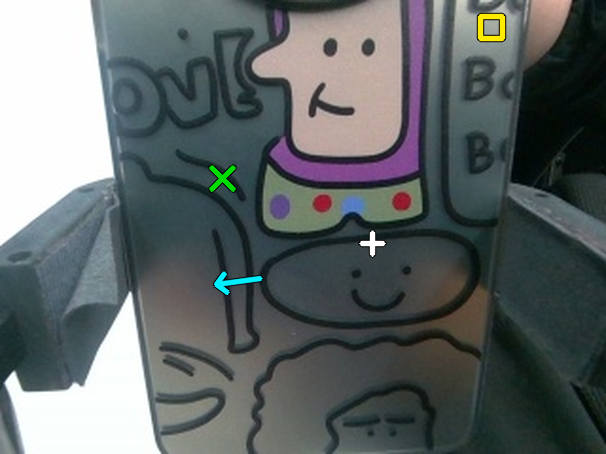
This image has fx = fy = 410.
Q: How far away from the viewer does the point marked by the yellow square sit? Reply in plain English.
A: In this image, the depth of the point marked by the yellow square is roughly 0.073 metres.
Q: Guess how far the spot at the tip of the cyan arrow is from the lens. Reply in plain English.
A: The camera is separated from the spot at the tip of the cyan arrow by 0.083 metres.
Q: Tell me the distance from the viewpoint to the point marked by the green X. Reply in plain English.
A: Looking through the camera, the point marked by the green X is about 0.078 metres away.
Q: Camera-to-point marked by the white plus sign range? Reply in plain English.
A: In this image, the depth of the point marked by the white plus sign is roughly 0.083 metres.
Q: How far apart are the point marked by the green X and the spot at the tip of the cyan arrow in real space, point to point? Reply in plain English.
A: The spot at the tip of the cyan arrow lies at a distance from the point marked by the green X of about 0.022 metres.
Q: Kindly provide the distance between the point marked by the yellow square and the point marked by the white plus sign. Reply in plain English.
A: The distance separating the point marked by the yellow square and the point marked by the white plus sign is roughly 0.044 metres.
